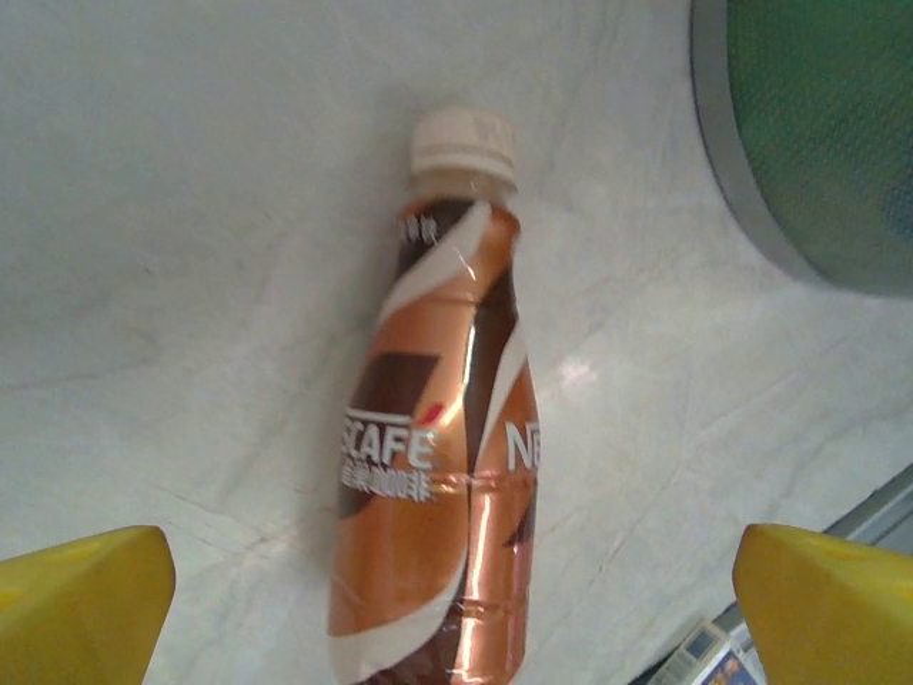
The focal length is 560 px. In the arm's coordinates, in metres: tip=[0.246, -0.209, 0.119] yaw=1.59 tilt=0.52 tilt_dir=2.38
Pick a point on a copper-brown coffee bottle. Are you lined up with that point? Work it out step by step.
Copper-brown coffee bottle: pixel (442, 473)
Going straight down, the gripper lands at: (371, 463)
Offset right in the picture ≈ 0.016 m
Offset up in the picture ≈ -0.001 m
Picture right, in the arm's axes = (cos(yaw), sin(yaw)) = (cos(1.59), sin(1.59)) = (-0.019, 1.000)
Picture up, in the arm's axes = (-sin(yaw), cos(yaw)) = (-1.000, -0.019)
Move = offset right × picture right + offset up × picture up = 0.016 × (-0.019, 1.000) + (-0.001) × (-1.000, -0.019) = (0.001, 0.016) m
Goal = tip + move = (0.246, -0.209) + (0.001, 0.016) = (0.247, -0.193) m
Distance to move = √(0.001² + 0.016²) = 0.016 m
Lined up (within 0.02 m)? 0.016 < 0.02, so yes
